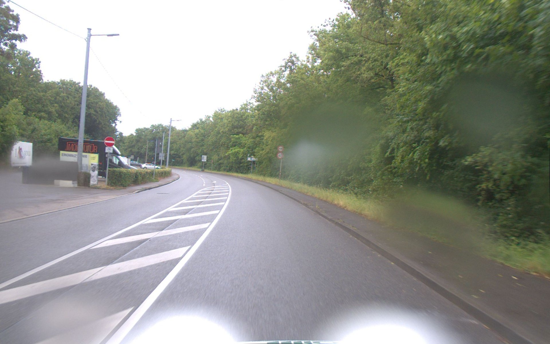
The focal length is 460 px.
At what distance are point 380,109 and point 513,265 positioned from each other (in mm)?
19106

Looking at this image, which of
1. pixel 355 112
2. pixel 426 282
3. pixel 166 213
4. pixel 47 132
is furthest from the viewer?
pixel 47 132

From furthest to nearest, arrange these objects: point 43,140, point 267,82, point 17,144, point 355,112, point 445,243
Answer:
1. point 267,82
2. point 43,140
3. point 17,144
4. point 355,112
5. point 445,243

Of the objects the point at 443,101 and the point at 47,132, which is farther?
the point at 47,132

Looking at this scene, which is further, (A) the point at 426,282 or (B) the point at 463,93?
(B) the point at 463,93

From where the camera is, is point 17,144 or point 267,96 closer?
point 17,144

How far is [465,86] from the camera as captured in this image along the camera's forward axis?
1030 centimetres

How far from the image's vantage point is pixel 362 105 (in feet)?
87.6

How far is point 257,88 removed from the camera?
74.0m

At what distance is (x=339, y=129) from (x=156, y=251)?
80.2ft

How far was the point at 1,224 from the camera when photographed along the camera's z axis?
11948 millimetres

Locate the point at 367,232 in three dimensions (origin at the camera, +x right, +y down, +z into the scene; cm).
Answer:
(208, 141, 1087)

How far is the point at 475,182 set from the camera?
12.0 meters

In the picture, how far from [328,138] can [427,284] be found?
24.0m

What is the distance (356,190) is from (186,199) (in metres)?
8.61

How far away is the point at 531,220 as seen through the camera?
31.4 ft

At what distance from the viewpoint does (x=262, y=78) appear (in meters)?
74.4

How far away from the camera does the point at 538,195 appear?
9.26 meters

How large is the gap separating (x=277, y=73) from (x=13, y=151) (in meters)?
41.9

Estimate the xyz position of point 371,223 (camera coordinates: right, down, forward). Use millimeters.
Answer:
(2596, 1452, 13007)

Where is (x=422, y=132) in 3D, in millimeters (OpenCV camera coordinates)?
(4524, -1108, 14575)

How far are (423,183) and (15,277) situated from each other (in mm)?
11845

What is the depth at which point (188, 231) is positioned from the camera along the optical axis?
11565mm
